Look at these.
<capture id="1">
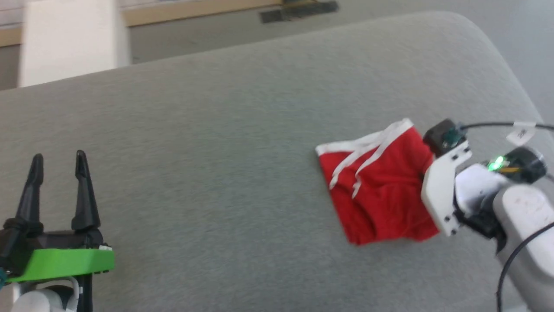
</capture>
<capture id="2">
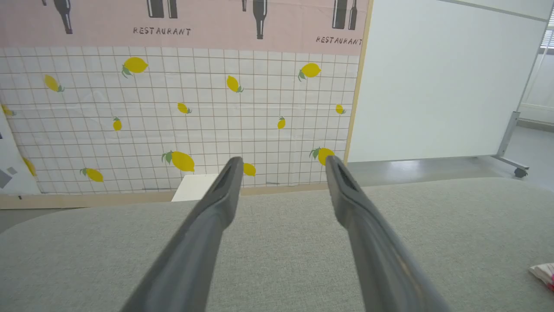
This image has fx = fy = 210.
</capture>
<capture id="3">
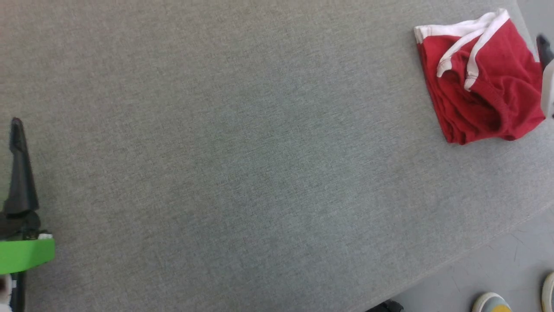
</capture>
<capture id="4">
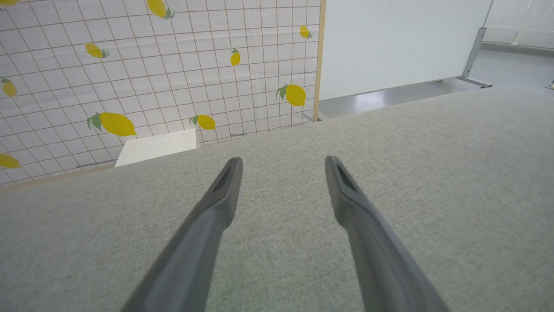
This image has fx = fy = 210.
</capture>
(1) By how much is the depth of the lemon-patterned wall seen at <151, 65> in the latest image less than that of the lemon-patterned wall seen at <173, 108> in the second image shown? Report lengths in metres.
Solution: 0.159
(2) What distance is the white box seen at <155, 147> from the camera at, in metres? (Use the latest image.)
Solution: 0.630
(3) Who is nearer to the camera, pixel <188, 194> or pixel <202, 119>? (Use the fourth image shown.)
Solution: pixel <188, 194>
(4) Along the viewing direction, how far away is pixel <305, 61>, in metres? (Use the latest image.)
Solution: 0.717
